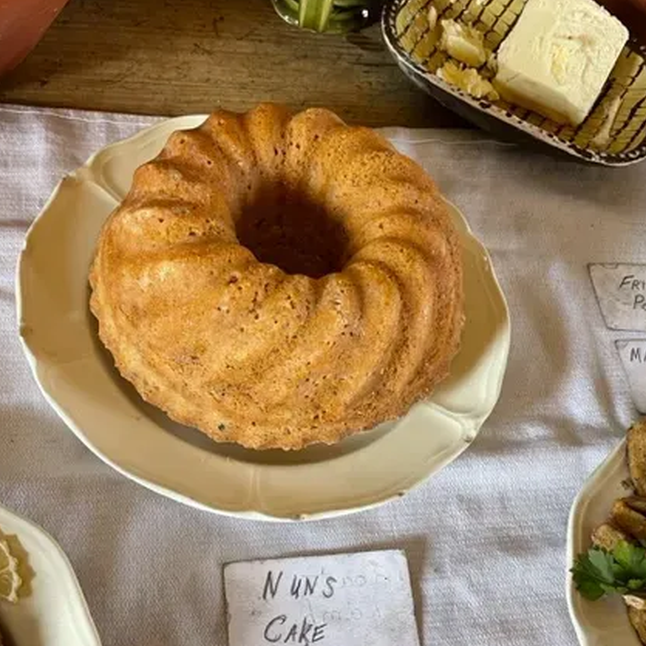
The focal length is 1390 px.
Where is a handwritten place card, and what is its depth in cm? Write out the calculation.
Pixel: (320, 611)
Opposite edges: (227, 617), (413, 605)
Span in pixels = √((413 − 227)² + (617 − 605)²) = 186 px
Real span ≈ 10.1 cm
Distance = focal length × real span ÷ span in pixels = 1390 × 10.1 ÷ 186 = 75.5 cm
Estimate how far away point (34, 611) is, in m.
0.68
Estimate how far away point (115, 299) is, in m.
0.74
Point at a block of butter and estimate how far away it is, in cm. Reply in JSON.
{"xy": [558, 53], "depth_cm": 92.4}
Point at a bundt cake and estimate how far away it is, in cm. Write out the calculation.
Pixel: (278, 280)
Opposite edges: (93, 268), (461, 292)
Span in pixels = √((461 − 93)² + (292 − 268)²) = 369 px
Real span ≈ 19.5 cm
Distance = focal length × real span ÷ span in pixels = 1390 × 19.5 ÷ 369 = 73.5 cm
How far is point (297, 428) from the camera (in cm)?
73.8
